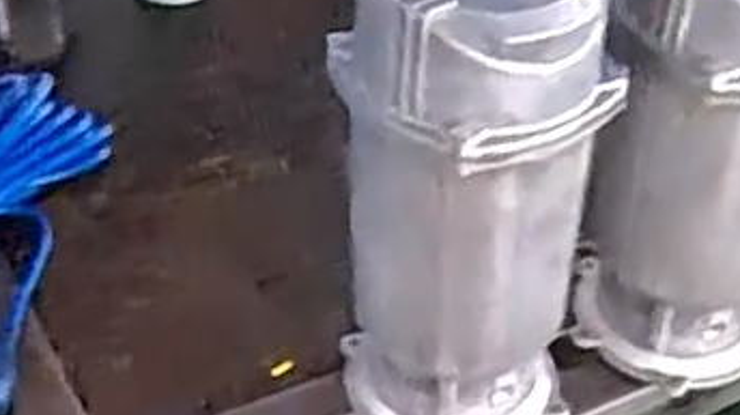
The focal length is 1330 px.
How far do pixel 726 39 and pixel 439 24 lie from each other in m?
0.159

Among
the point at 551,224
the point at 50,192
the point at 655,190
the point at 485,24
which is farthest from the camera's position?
the point at 50,192

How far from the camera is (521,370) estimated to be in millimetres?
793

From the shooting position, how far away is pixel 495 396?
777mm

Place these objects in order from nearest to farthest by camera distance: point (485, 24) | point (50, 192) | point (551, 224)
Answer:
point (485, 24) < point (551, 224) < point (50, 192)

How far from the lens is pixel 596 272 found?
0.911 meters

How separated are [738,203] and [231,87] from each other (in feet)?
2.201

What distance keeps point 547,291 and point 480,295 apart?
39 mm

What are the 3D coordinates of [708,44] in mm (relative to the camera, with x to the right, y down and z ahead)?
(174, -84, 673)

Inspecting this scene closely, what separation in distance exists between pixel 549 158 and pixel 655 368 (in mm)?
237

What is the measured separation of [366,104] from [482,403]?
0.205 meters

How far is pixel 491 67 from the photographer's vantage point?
0.609m

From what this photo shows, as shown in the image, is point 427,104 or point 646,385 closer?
point 427,104

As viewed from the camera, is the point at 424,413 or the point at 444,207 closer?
the point at 444,207

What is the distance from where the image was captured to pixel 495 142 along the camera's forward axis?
627 mm

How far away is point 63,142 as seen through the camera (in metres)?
0.957

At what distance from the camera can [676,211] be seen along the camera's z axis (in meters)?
0.760

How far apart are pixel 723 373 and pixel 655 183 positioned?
0.161 meters

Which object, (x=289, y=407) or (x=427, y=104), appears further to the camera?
(x=289, y=407)

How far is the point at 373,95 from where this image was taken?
2.173ft

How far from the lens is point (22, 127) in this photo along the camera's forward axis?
37.47 inches

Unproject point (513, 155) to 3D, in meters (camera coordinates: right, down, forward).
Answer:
(0.069, -0.025, 0.638)

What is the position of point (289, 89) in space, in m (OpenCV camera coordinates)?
(-0.079, -0.116, 1.312)
